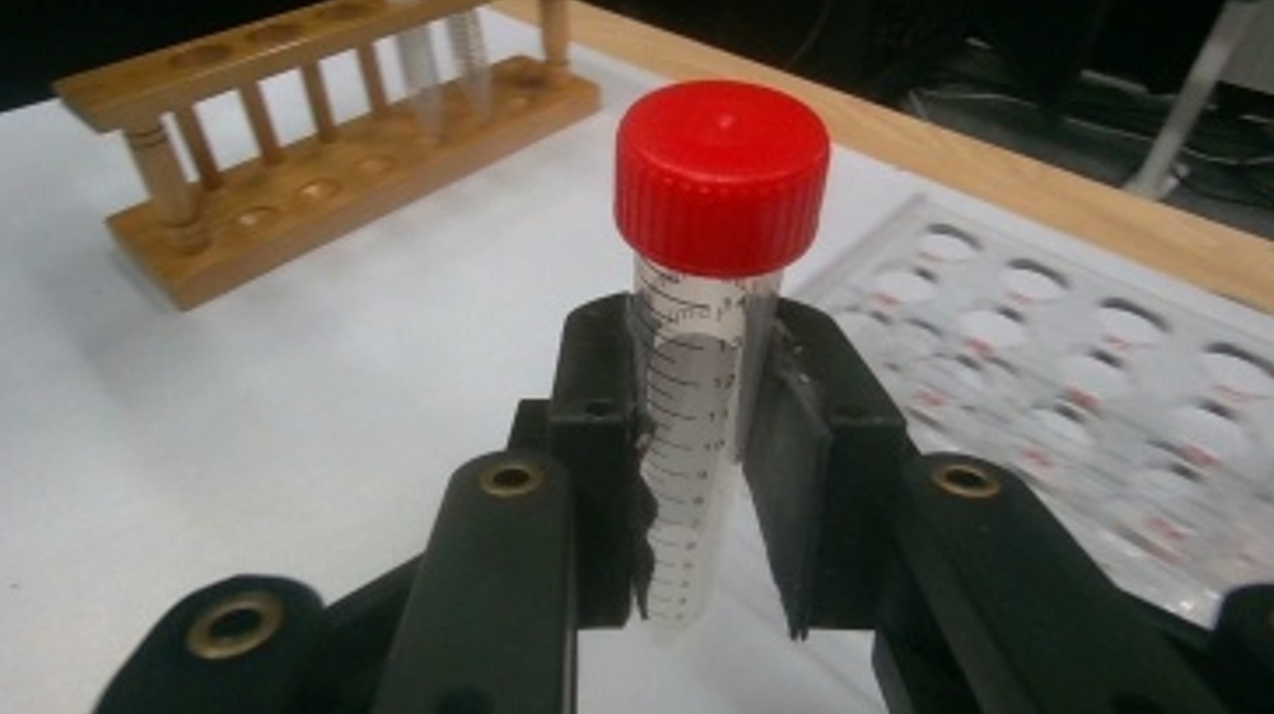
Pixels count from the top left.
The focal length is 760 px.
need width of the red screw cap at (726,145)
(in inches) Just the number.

0.6

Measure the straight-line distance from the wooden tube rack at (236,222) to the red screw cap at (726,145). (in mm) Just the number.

315

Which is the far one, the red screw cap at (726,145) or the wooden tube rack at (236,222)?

wooden tube rack

